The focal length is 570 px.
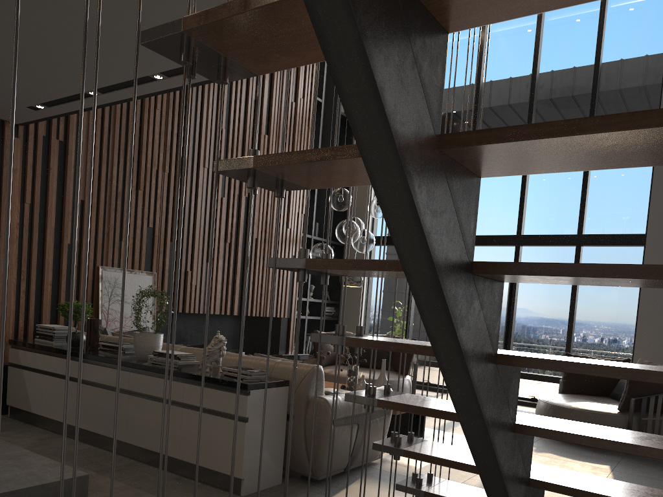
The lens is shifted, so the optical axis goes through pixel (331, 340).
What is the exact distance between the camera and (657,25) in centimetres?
756

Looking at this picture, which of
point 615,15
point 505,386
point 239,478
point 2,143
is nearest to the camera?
point 505,386

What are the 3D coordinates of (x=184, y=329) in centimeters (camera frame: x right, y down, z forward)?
(-197, -15, 759)

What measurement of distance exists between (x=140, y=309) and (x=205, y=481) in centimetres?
147

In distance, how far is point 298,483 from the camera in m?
3.84

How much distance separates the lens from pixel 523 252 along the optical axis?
856cm

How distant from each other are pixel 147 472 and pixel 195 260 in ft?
12.3

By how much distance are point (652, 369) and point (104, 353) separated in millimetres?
4001

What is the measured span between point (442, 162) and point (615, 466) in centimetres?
473

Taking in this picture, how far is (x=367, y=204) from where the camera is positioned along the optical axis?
979cm

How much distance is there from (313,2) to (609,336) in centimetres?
808

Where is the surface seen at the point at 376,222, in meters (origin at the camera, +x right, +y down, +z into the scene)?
(0.79, -2.07, 9.97)

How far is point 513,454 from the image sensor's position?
175 centimetres

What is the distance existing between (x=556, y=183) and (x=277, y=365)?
625 cm

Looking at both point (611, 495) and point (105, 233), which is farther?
point (105, 233)

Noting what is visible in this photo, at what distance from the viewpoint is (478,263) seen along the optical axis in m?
1.31

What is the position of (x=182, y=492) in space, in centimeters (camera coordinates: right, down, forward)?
(-91, 93, 347)

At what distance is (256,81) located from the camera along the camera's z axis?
763 cm

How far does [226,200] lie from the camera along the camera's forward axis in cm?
740

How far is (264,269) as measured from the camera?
8091mm

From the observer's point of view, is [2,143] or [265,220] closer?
[2,143]

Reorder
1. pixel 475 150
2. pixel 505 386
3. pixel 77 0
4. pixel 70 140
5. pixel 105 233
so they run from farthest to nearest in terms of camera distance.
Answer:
pixel 105 233, pixel 70 140, pixel 77 0, pixel 505 386, pixel 475 150

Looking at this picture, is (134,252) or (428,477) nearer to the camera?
(428,477)
